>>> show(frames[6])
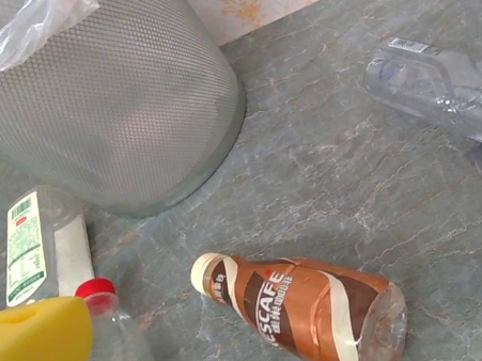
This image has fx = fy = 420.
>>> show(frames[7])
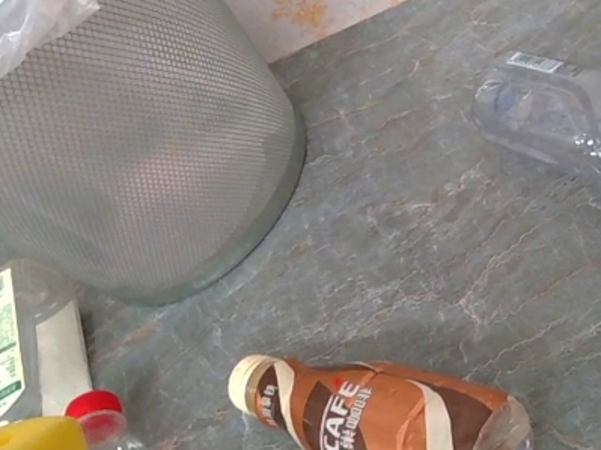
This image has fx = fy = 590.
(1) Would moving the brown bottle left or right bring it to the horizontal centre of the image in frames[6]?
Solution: left
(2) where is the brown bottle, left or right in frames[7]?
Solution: right
